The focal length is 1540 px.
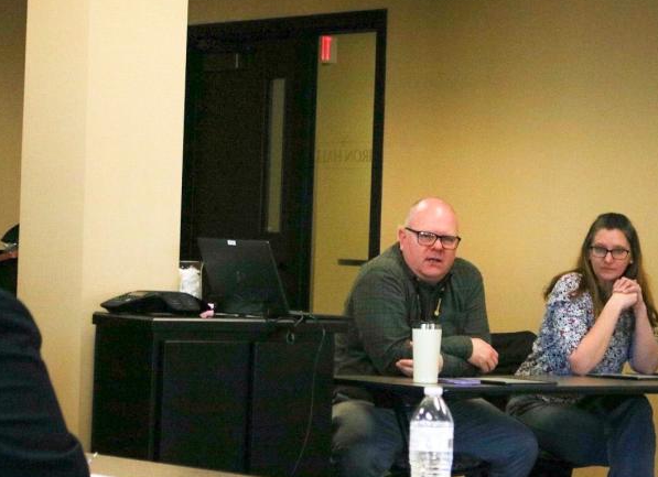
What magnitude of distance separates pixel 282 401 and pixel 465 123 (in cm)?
337

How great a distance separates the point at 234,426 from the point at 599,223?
186 cm

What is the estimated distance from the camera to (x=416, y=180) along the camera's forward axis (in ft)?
27.2

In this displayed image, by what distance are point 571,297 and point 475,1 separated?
258 centimetres

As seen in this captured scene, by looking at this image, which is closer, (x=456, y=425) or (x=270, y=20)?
(x=456, y=425)

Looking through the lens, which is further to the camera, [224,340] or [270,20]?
[270,20]

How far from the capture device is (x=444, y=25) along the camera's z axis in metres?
8.21

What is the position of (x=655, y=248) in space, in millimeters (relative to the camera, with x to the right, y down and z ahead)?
(1525, 47, 7271)

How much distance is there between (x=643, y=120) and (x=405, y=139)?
1.46m

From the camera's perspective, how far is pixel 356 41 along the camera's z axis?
8776 mm

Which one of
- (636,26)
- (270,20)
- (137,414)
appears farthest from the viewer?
(270,20)

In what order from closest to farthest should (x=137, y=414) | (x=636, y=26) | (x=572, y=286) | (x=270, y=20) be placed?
(x=137, y=414) < (x=572, y=286) < (x=636, y=26) < (x=270, y=20)

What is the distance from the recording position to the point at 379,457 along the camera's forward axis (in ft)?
17.5

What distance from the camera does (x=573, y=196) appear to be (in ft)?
24.9

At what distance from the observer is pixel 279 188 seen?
9.03 m

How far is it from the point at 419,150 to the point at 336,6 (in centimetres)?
100

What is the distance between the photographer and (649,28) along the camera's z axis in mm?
7342

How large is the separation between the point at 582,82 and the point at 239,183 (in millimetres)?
2383

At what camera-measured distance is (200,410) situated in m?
4.86

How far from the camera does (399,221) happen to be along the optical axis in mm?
8308

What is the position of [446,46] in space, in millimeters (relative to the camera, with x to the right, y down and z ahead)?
(624, -1016, 8194)

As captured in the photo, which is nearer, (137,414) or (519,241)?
(137,414)

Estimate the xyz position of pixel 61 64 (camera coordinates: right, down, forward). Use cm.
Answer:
(-91, -59, 522)
